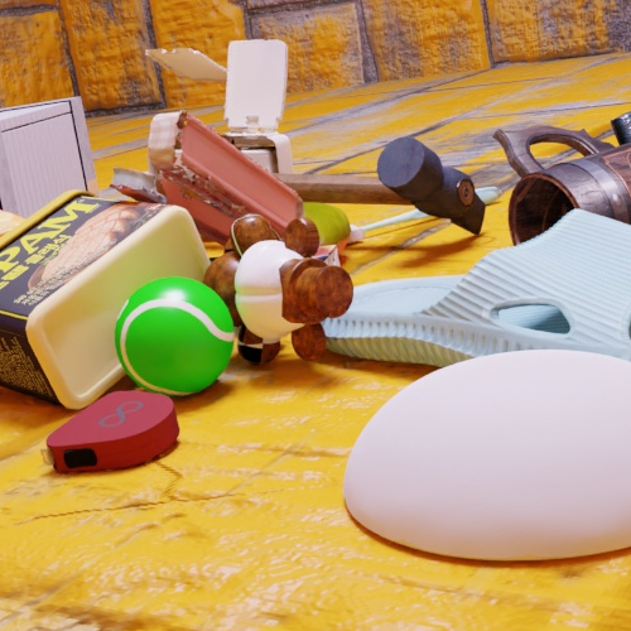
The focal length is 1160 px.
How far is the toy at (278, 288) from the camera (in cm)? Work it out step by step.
Opposite edges: (205, 273), (324, 350)
Actual span ~ 8.0 cm
Apparent span = sqrt((324 - 205)**2 + (350 - 273)**2) = 142 px
Distance = focal length * actual span / apparent span = 1160 * 8.0 / 142 = 65.4 cm
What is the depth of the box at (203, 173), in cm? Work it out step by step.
Opposite edges: (147, 146), (316, 252)
Actual span ~ 13.1 cm
Apparent span = sqrt((316 - 147)**2 + (252 - 146)**2) = 199 px
Distance = focal length * actual span / apparent span = 1160 * 13.1 / 199 = 76.4 cm
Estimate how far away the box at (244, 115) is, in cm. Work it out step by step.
Opposite edges: (146, 55), (287, 55)
Actual span ~ 13.3 cm
Apparent span = 287 - 146 = 141 px
Distance = focal length * actual span / apparent span = 1160 * 13.3 / 141 = 109.4 cm
